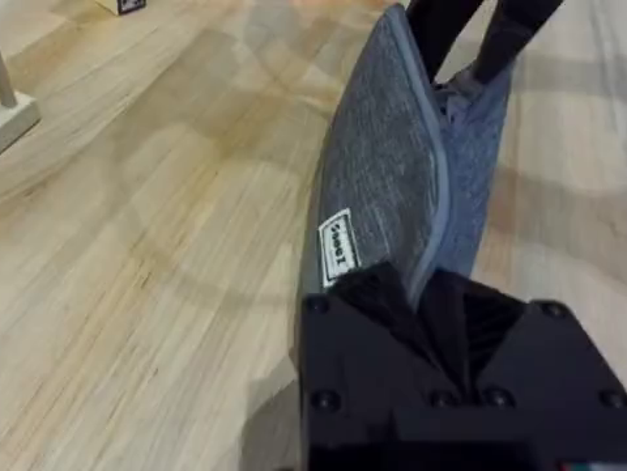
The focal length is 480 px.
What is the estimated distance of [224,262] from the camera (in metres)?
0.260

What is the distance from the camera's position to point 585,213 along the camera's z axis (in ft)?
1.176

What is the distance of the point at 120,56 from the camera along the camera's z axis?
0.349 meters

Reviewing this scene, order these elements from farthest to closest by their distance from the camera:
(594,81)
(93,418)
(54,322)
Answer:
(594,81), (54,322), (93,418)

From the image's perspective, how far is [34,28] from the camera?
34.7 centimetres

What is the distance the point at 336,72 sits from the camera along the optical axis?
40.0 centimetres

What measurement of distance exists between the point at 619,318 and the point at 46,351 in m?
0.323

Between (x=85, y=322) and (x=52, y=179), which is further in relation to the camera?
(x=52, y=179)

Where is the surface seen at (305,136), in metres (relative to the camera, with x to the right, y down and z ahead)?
(-0.006, -0.070, 0.340)

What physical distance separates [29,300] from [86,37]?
228 mm

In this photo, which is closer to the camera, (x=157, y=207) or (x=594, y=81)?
(x=157, y=207)

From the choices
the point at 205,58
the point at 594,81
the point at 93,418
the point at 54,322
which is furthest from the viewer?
the point at 594,81

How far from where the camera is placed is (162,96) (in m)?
0.333

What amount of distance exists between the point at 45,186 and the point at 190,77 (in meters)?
0.140

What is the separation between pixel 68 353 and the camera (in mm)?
210

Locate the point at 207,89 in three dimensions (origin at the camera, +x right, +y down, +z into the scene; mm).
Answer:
(-79, -107, 348)

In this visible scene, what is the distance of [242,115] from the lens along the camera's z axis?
33.9 cm

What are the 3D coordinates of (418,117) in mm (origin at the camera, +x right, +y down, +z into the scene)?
(50, -56, 230)

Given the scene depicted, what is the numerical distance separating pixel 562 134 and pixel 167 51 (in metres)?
0.335

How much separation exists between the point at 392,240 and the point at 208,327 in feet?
0.327

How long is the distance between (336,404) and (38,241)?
0.670 feet

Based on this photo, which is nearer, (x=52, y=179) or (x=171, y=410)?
(x=171, y=410)

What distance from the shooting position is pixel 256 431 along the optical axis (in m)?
0.210
